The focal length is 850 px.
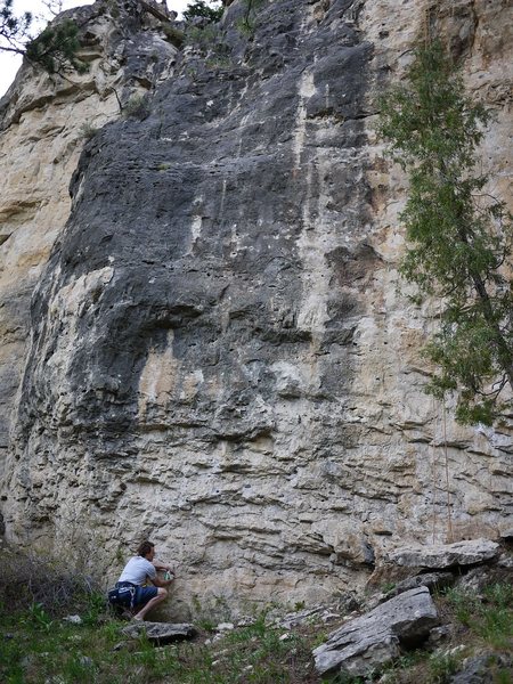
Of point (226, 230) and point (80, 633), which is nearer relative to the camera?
point (80, 633)

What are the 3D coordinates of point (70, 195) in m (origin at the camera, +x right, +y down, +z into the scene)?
(-3.42, -2.69, 15.59)

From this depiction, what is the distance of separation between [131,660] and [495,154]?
7521mm

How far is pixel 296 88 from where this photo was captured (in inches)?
504

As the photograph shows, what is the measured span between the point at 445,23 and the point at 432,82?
2.97 metres

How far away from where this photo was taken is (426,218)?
8.85 metres

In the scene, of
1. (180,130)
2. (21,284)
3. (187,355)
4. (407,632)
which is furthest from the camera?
(21,284)

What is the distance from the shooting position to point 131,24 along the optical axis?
57.7 feet

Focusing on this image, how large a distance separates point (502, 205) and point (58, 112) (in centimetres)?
1118

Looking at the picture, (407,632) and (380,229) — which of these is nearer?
(407,632)

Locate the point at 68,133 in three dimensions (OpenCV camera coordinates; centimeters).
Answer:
(-385, -427, 1745)

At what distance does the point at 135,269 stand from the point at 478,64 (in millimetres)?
5524

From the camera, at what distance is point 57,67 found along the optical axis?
42.3ft

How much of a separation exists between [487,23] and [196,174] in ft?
15.2

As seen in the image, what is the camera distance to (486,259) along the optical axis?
8.48 metres

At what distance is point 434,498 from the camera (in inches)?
384

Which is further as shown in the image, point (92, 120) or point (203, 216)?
point (92, 120)

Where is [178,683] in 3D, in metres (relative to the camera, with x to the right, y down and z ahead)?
(-0.71, 3.10, 7.72)

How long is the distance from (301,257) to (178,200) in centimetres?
229

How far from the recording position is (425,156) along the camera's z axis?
9.28 meters

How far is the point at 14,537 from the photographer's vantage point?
40.7 feet

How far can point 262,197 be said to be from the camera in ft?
39.3

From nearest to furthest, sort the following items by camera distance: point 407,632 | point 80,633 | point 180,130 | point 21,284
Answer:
point 407,632 → point 80,633 → point 180,130 → point 21,284
